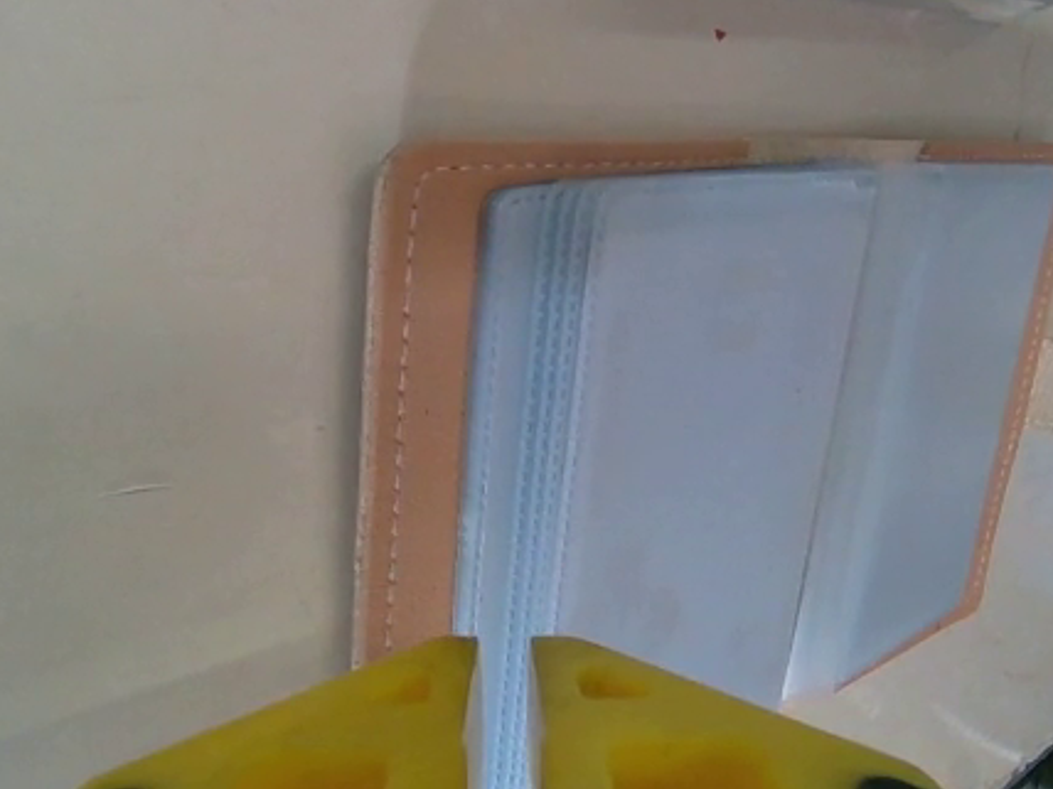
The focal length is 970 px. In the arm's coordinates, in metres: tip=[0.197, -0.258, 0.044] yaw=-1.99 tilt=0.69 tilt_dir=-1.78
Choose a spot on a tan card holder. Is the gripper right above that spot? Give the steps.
Tan card holder: pixel (414, 377)
Where the gripper would land: (379, 586)
Gap right in the image ~ 0.006 m
Gap up in the image ~ 0.024 m
Image right, in the arm's axes = (cos(yaw), sin(yaw)) = (cos(-1.99), sin(-1.99)) = (-0.407, -0.913)
Image up, in the arm's axes = (-sin(yaw), cos(yaw)) = (0.913, -0.407)
Move = gap right * image right + gap up * image up = 0.006 * (-0.407, -0.913) + 0.024 * (0.913, -0.407) = (0.019, -0.015) m
Goal = tip + move = (0.197, -0.258) + (0.019, -0.015) = (0.216, -0.273) m
Distance to move = sqrt(0.019**2 + (-0.015)**2) = 0.024 m
Lined up (within 0.02 m)? 0.024 >= 0.02, so no
